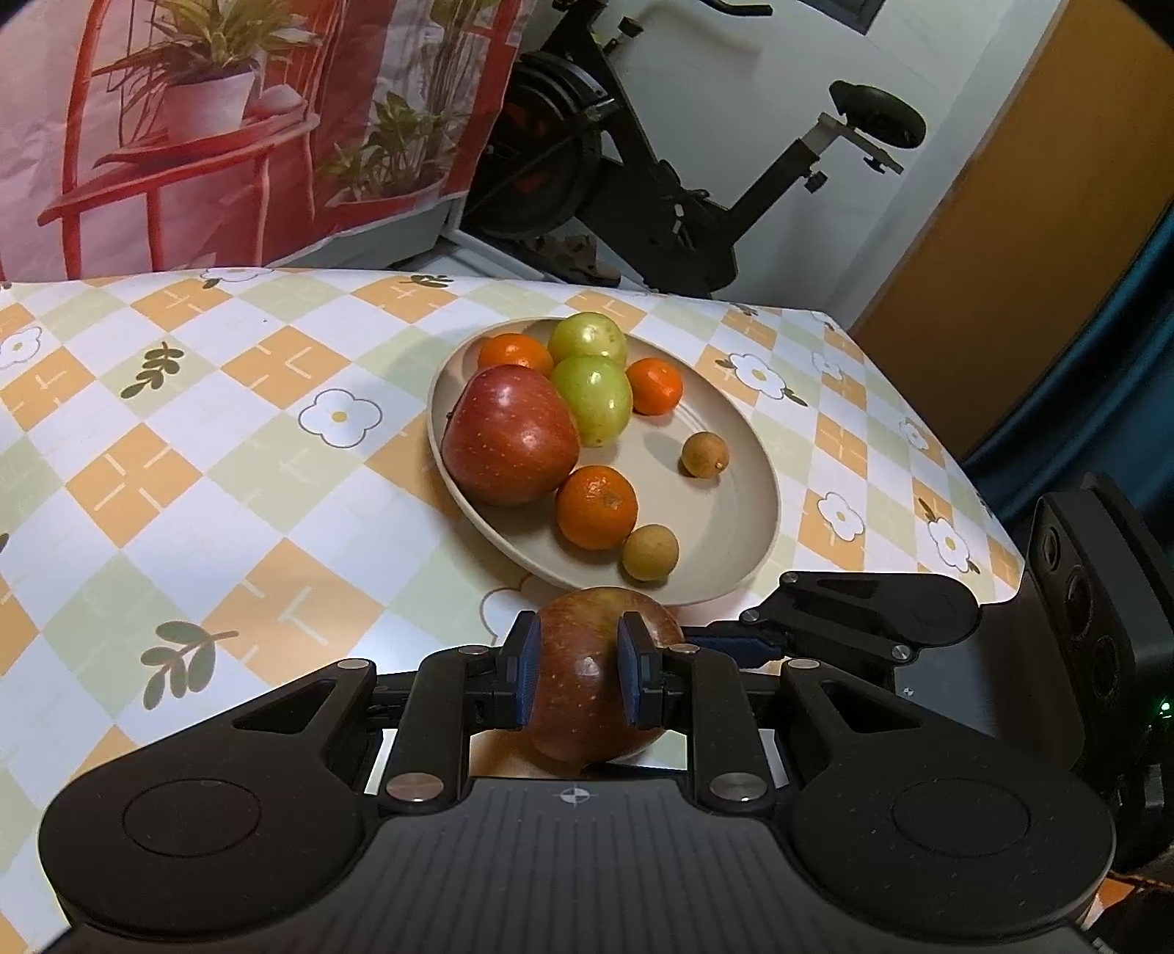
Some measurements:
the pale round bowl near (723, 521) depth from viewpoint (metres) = 0.298
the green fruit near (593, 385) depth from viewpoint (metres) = 0.270
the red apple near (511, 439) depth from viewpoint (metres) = 0.217
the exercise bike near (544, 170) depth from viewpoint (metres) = 1.125
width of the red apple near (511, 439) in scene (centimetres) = 5.7
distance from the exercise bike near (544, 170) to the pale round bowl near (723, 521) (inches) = 45.1
